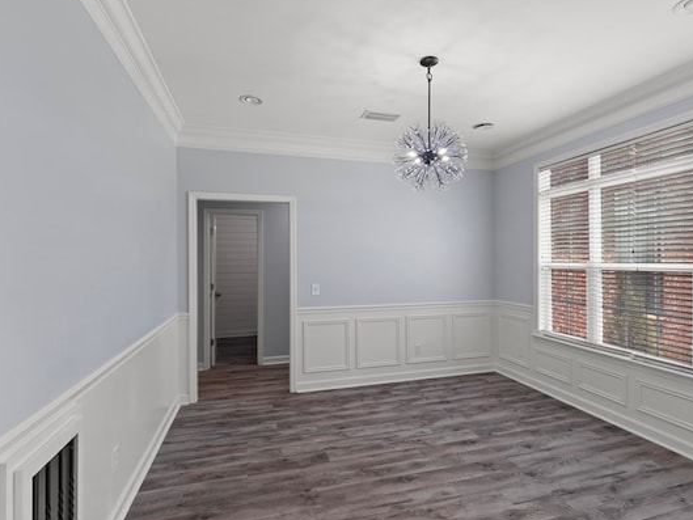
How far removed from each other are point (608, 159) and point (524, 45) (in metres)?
1.65

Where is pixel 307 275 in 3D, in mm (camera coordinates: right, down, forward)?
(-415, 171, 4611)

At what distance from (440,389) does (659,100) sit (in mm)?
3282

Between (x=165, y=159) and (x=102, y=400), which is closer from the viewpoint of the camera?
(x=102, y=400)

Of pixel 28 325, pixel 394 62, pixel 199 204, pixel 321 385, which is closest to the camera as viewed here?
pixel 28 325

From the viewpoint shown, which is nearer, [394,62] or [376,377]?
[394,62]

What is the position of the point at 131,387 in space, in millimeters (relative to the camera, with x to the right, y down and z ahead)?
(-1261, 751, 2584)

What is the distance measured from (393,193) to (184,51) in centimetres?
268

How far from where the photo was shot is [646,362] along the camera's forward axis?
320 centimetres

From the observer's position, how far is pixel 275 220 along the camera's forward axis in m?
6.11

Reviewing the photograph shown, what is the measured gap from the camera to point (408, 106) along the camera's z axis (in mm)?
3633

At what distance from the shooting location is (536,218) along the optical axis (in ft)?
14.5

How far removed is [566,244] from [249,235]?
5.30 meters

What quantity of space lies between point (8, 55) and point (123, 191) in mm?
1196

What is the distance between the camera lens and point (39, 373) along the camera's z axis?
1526mm

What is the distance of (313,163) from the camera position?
15.2ft

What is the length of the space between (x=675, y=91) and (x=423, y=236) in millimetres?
2670

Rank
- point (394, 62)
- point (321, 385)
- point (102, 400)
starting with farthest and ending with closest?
point (321, 385) → point (394, 62) → point (102, 400)

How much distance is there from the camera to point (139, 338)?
2.77 meters

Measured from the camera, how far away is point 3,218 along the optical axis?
1.32 metres

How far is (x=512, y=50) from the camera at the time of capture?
263 centimetres

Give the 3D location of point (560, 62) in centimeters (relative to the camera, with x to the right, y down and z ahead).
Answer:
(145, -134, 277)

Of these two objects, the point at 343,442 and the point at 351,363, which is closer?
the point at 343,442
